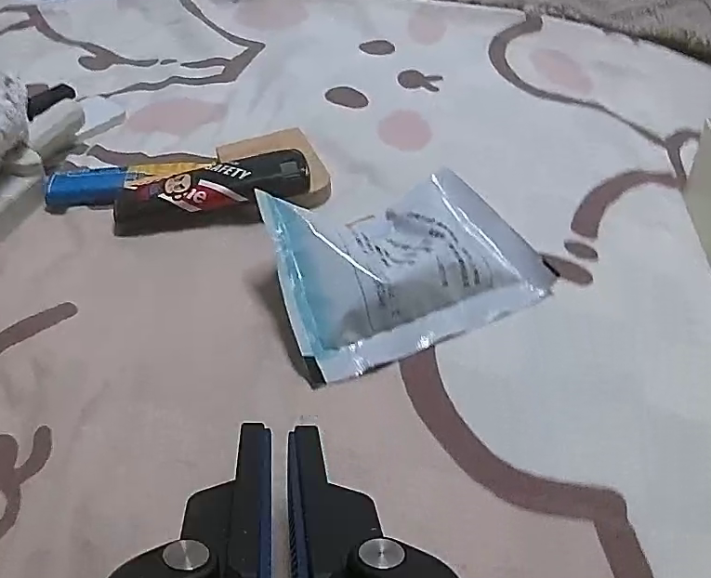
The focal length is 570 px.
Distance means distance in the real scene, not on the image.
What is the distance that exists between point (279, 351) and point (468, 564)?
84 millimetres

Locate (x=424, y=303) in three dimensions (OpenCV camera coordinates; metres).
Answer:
(0.022, 0.004, 0.179)

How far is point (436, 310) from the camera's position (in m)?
0.181

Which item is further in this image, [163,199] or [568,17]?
[568,17]

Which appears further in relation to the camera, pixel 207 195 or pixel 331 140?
pixel 331 140

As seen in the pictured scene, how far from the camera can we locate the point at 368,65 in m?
0.349

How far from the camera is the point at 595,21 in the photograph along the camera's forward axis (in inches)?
22.00

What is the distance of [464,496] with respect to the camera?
13.8 cm

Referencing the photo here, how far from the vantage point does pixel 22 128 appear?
0.214m

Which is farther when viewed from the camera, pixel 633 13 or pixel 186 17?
pixel 633 13

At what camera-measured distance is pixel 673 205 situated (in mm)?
262

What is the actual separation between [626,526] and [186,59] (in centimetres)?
37.1

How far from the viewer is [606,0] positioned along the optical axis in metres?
0.553

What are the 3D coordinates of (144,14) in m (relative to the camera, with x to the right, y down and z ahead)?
(-0.167, -0.228, 0.410)

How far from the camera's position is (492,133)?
0.957ft

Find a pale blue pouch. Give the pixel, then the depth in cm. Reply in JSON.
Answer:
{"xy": [403, 271], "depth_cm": 18.0}

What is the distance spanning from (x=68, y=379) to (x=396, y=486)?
0.102 m

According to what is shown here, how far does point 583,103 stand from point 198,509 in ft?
1.109
